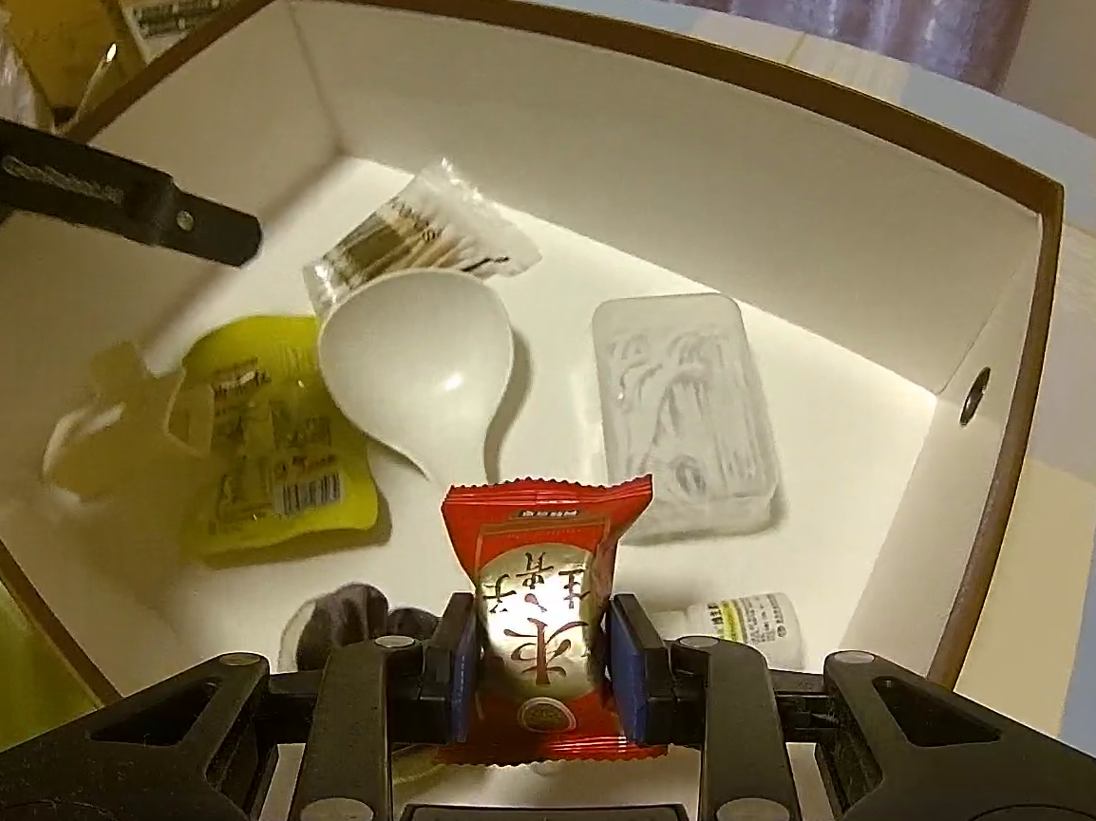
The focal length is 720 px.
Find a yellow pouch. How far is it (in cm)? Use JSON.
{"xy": [294, 472], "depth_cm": 25.5}
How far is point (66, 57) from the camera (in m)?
0.82
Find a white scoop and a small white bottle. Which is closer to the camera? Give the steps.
White scoop: pixel (415, 356), depth ≈ 26.8 cm
Small white bottle: pixel (764, 622), depth ≈ 19.5 cm
Comparison: 19.5 < 26.8
Answer: small white bottle
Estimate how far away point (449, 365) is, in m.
0.27
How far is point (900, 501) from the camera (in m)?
0.24
